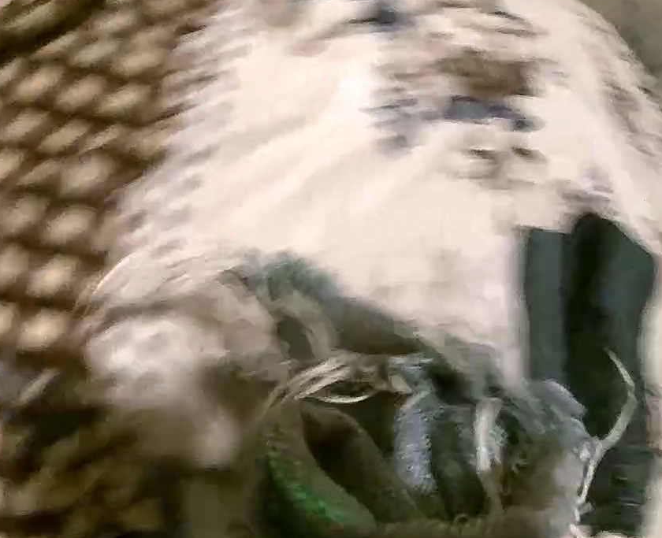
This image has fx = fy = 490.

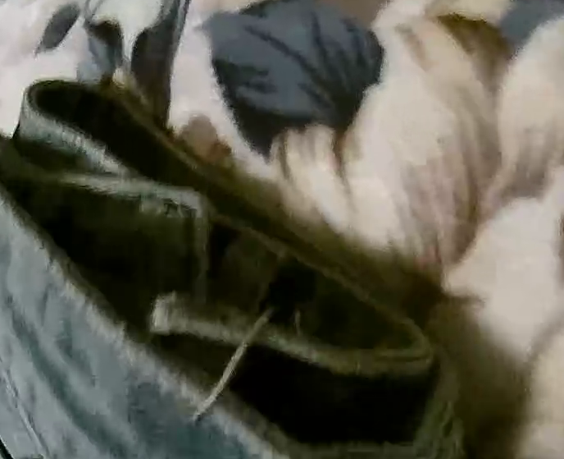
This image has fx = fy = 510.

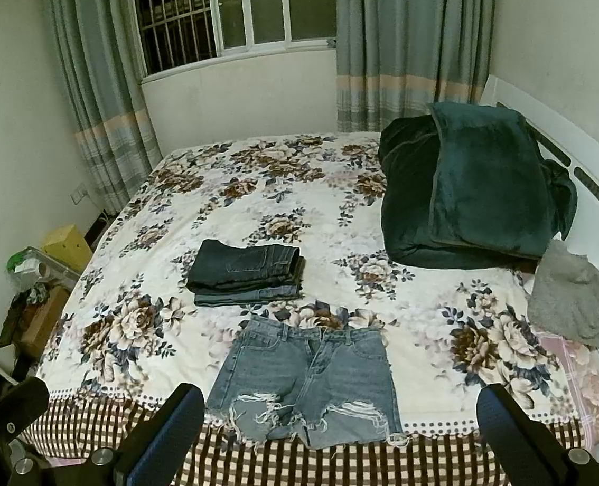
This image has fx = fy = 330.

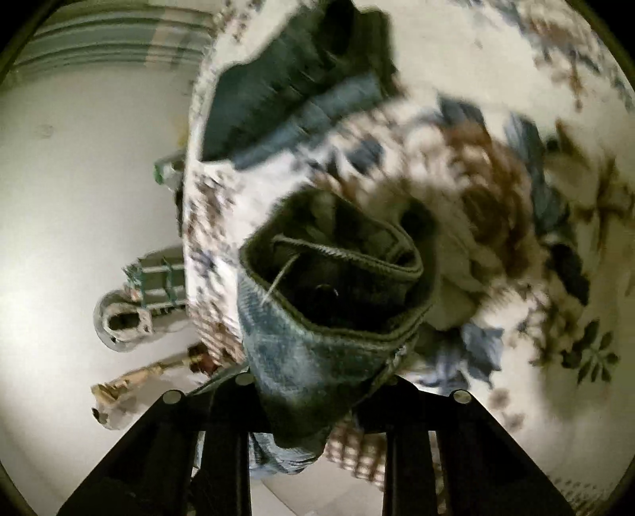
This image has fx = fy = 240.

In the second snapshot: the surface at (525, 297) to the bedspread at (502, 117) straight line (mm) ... 33
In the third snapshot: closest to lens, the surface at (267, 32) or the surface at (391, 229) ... surface at (391, 229)
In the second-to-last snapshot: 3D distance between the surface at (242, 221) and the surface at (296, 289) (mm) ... 458
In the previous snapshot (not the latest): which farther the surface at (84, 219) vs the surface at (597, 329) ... surface at (84, 219)
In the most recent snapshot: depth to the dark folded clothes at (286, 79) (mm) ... 216
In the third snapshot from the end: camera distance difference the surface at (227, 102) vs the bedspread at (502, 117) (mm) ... 40
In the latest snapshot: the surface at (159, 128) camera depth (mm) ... 1439
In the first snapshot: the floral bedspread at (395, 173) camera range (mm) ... 445
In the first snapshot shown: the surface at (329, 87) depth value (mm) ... 427
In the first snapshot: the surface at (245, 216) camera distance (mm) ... 357
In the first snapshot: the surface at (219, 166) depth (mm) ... 354
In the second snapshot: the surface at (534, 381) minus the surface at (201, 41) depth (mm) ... -55
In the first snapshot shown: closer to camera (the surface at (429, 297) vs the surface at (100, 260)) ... surface at (100, 260)
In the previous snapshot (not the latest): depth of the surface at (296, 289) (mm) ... 984
